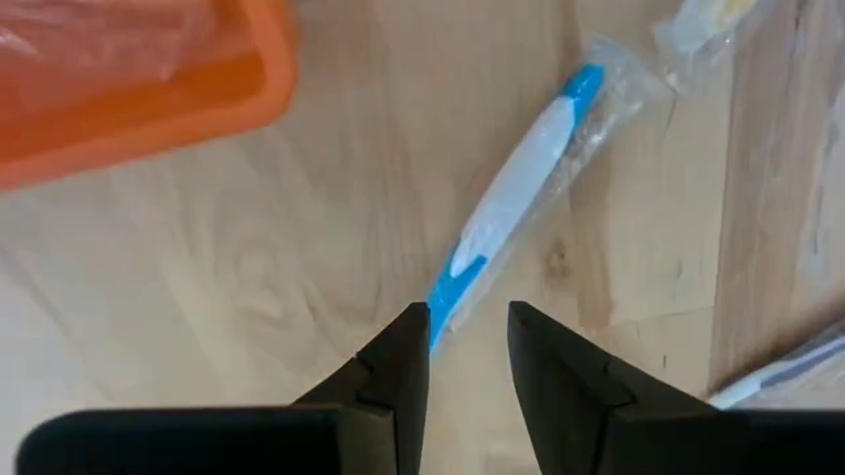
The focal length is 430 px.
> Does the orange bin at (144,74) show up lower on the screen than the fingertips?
no
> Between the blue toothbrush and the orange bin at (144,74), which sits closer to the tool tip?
the blue toothbrush
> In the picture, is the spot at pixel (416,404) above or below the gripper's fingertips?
below
